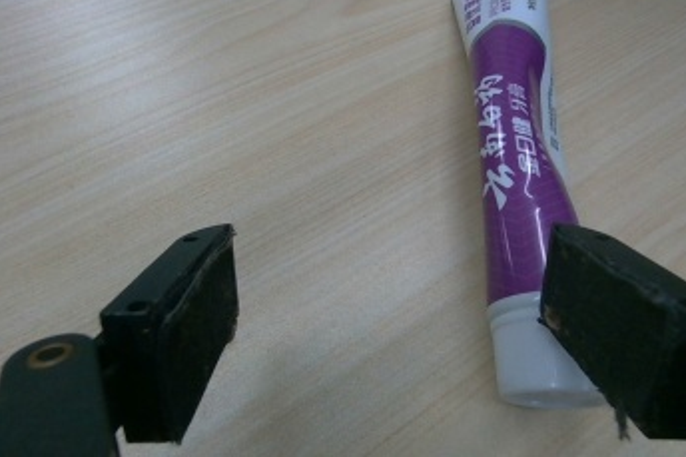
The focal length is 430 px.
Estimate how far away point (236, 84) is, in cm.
18.2
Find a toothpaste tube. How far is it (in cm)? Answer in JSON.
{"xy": [501, 2], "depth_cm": 17.7}
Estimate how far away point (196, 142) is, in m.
0.17
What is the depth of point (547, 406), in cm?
11.3
